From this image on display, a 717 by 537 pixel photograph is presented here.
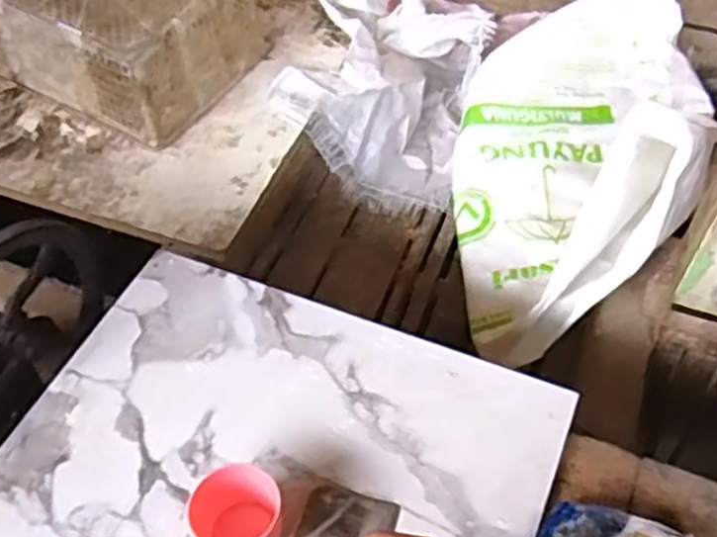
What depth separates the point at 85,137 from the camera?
1335 millimetres

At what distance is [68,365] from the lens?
0.820m

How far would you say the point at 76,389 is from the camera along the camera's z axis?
0.805 metres

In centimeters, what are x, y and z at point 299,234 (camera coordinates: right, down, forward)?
(-10.5, -6.0, 143.1)

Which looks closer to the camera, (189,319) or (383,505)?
(383,505)

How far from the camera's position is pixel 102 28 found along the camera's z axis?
4.197 ft

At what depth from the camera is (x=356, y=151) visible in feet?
4.719

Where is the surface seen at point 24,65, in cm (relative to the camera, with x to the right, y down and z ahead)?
(-57.2, -34.8, 139.5)

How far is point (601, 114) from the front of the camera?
133.8 cm

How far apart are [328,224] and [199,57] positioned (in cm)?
36.1

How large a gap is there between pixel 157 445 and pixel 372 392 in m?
0.213

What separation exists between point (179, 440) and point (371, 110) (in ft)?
2.734

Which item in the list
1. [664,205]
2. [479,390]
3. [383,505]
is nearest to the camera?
[383,505]

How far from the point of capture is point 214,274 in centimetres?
88.9

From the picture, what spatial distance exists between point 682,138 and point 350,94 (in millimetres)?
597

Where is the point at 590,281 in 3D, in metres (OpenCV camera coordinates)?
(0.329, 0.018, 1.091)

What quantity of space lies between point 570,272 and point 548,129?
1.101 ft

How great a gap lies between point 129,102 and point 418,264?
1.803 ft

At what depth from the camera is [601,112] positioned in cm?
134.0

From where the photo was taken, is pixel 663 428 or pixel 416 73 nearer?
pixel 663 428

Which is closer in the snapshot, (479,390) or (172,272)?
(479,390)

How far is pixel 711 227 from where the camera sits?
0.941 meters

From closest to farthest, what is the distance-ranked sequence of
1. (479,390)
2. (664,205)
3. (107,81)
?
(479,390), (664,205), (107,81)
